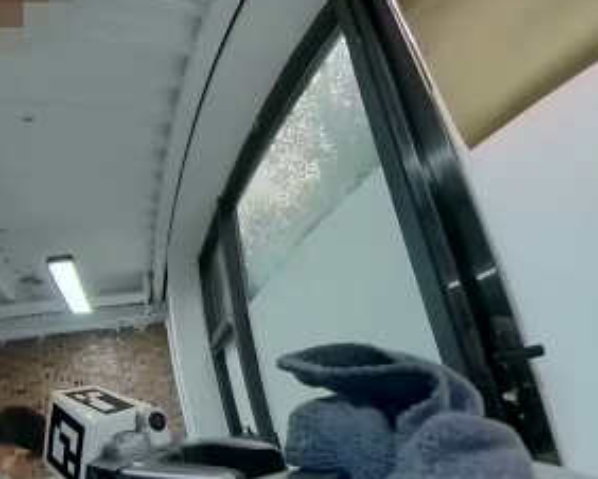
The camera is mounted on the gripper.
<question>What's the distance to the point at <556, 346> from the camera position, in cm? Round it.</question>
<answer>44cm.</answer>
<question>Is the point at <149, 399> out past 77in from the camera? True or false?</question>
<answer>True.</answer>
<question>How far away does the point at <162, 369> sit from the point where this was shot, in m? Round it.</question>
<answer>3.59m.</answer>
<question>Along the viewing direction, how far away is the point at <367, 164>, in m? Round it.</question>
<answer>1.06m.</answer>
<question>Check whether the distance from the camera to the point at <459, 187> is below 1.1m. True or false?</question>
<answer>True.</answer>
